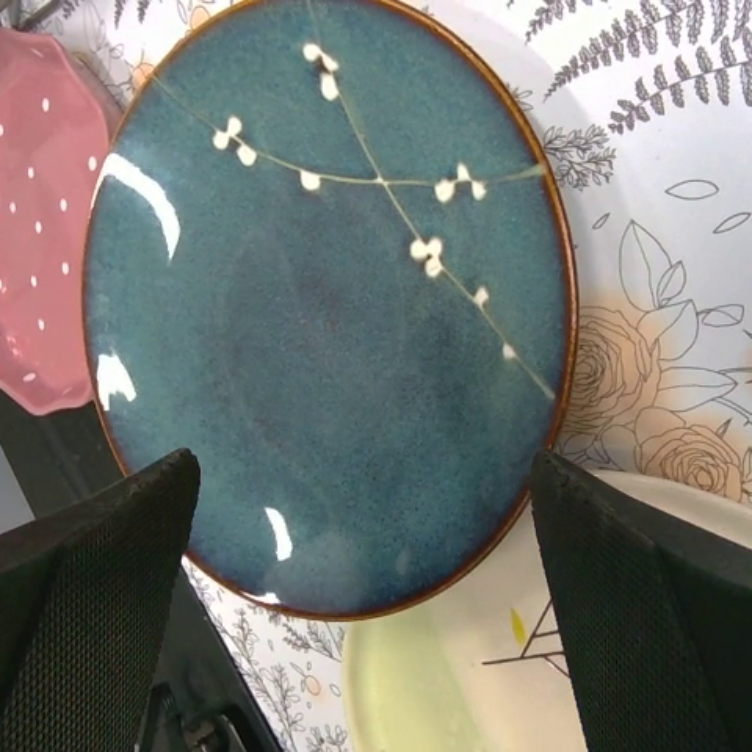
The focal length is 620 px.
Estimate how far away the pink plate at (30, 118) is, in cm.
33.9
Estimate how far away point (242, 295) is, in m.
0.248
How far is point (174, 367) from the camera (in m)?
0.267
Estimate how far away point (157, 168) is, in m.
0.247
